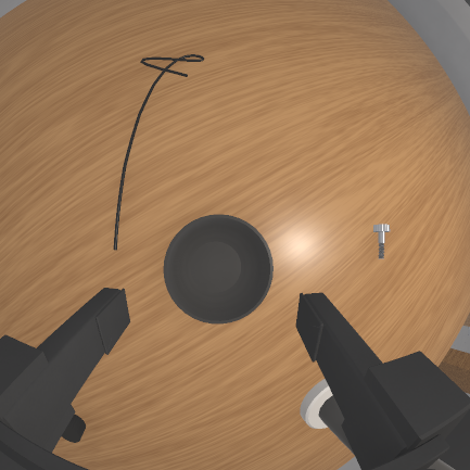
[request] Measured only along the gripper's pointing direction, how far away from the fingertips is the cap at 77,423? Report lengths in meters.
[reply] 0.015
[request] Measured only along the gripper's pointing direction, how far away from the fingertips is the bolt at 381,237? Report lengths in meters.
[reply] 0.144
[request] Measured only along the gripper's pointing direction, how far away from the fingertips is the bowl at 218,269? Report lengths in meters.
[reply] 0.108
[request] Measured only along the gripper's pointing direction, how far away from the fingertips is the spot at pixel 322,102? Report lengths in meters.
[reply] 0.191
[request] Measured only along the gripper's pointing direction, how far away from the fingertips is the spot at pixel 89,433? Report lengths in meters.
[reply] 0.022
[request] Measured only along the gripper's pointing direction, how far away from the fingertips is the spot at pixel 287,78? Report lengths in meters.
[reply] 0.188
